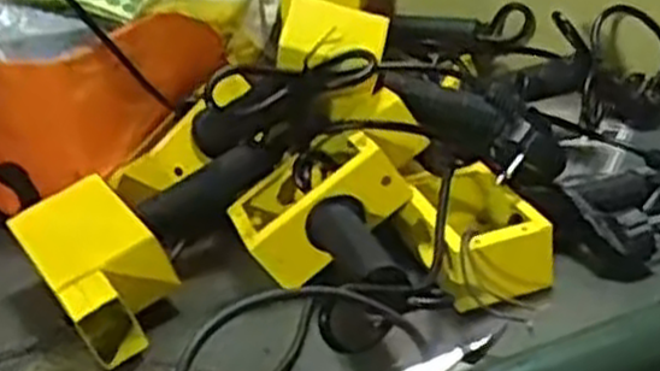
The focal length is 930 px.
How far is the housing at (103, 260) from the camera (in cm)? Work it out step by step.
Opposite edges: (41, 200), (142, 351)
True span ≈ 10.7 cm
Apparent span = sqrt((142 - 41)^2 + (351 - 200)^2) = 182 px
Depth = focal length * true span / apparent span = 930 * 10.7 / 182 = 54.7 cm
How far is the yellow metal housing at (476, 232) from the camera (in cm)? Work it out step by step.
Opposite edges: (393, 223), (551, 223)
True span ≈ 9.6 cm
Apparent span = 551 - 393 = 158 px
Depth = focal length * true span / apparent span = 930 * 9.6 / 158 = 56.5 cm
